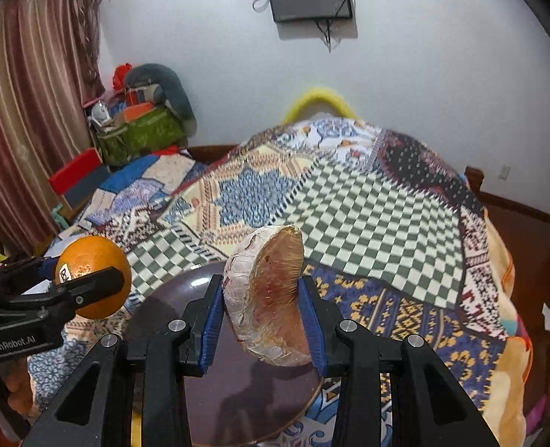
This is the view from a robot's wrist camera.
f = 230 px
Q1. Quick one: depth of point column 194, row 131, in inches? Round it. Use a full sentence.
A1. Point column 194, row 131 lies at roughly 60 in from the camera.

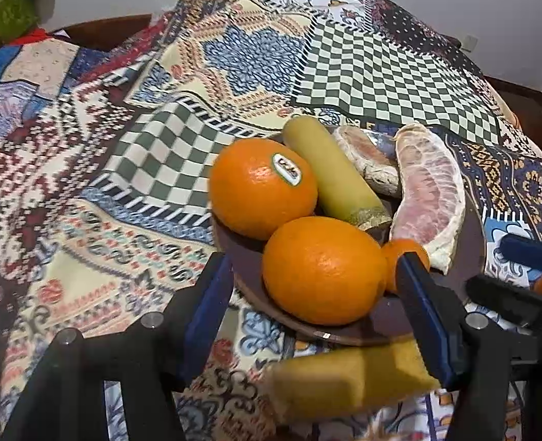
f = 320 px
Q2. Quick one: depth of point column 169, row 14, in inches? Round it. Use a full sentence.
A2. Point column 169, row 14 lies at roughly 17 in from the camera.

